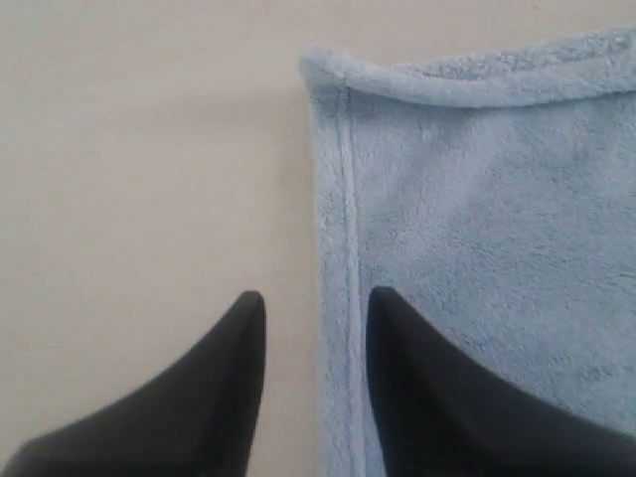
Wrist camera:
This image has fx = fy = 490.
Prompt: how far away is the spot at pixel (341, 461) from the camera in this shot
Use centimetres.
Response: Looking through the camera, the spot at pixel (341, 461) is about 23.6 centimetres away.

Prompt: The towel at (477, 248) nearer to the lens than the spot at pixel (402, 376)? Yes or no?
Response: No

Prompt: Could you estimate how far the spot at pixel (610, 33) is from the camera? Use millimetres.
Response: Relative to the camera, the spot at pixel (610, 33) sits at a depth of 245 millimetres.

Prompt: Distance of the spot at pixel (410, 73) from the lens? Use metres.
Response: In this image, the depth of the spot at pixel (410, 73) is roughly 0.271 metres.

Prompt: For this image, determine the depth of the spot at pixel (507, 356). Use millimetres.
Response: Relative to the camera, the spot at pixel (507, 356) sits at a depth of 225 millimetres.

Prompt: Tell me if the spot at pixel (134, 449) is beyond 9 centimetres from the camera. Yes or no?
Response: No

